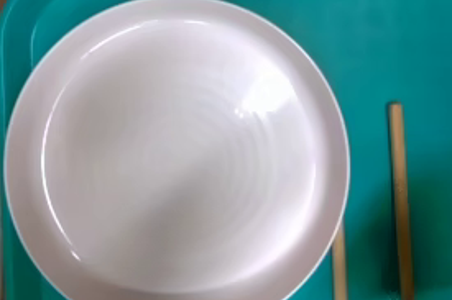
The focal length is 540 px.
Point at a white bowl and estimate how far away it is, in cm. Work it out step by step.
Location: (178, 145)
Edges: (5, 166), (347, 166)
Apparent size = 347 - 5 = 342 px
Physical size: about 18.6 cm
Distance from the camera = focal length * physical size / apparent size = 540 * 18.6 / 342 = 29.4 cm
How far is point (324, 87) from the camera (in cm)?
29.0
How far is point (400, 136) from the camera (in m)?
0.308
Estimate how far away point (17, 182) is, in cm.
29.1
